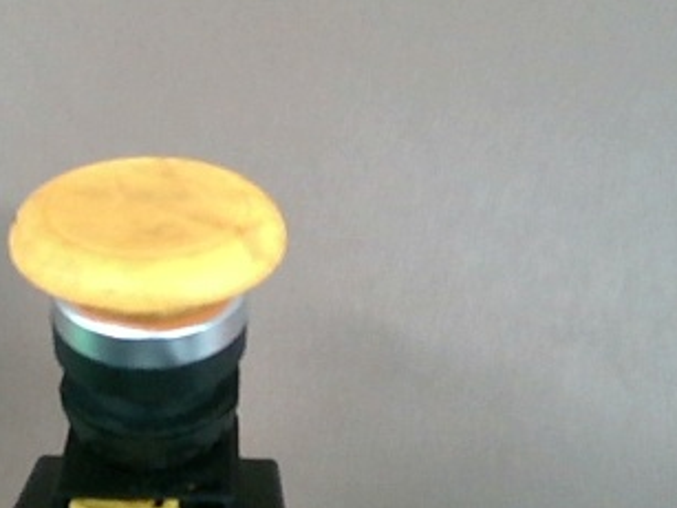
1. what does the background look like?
it's a plain, smooth greyish surface with nothing else on it.
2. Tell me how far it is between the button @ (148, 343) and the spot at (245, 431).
15.6 centimetres.
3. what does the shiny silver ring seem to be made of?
it looks like it's made of metal.
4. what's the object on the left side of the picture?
it's a push button with a wide, yellow-orange mushroom-shaped top.
